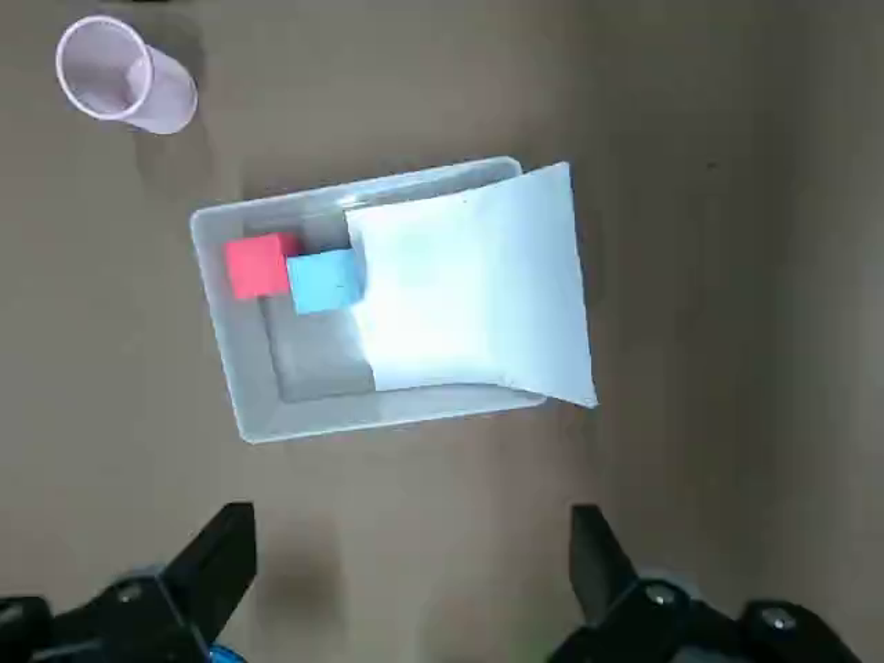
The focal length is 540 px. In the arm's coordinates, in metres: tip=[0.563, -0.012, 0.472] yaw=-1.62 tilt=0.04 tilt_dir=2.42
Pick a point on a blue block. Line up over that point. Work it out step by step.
Blue block: pixel (323, 279)
Going straight down, the gripper lands at: (454, 318)
Gap right in the picture ≈ -0.134 m
Gap up in the picture ≈ 0.047 m
Picture right, in the arm's axes = (cos(yaw), sin(yaw)) = (cos(-1.62), sin(-1.62)) = (-0.049, -0.999)
Picture up, in the arm's axes = (-sin(yaw), cos(yaw)) = (0.999, -0.049)
Move = gap right × picture right + gap up × picture up = -0.134 × (-0.049, -0.999) + 0.047 × (0.999, -0.049) = (0.054, 0.132) m
Target = tip + move = (0.563, -0.012) + (0.054, 0.132) = (0.617, 0.120) m
Distance to move = √(0.054² + 0.132²) = 0.143 m
Lined up to begin with (within 0.02 m)? 0.143 ≥ 0.02, so no
